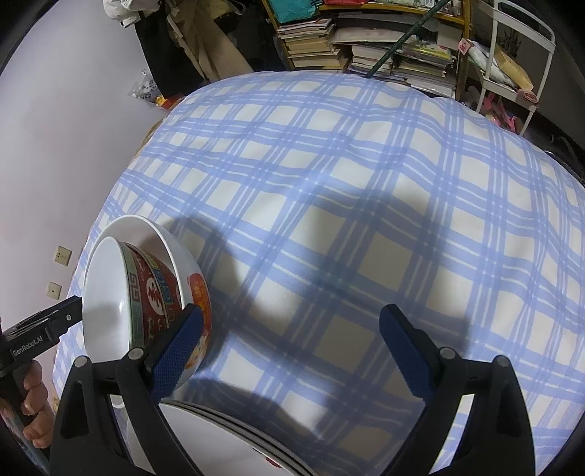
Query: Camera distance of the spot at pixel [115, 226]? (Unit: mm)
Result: approx. 138 millimetres
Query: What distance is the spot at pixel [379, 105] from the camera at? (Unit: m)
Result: approx. 0.184 metres
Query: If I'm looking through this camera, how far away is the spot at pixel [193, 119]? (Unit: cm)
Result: approx. 27.1 centimetres
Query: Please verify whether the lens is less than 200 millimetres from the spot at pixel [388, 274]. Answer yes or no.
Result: yes
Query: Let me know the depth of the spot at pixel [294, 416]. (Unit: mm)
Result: approx. 116 millimetres
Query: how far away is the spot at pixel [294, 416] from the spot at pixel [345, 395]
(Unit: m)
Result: approx. 0.037 metres
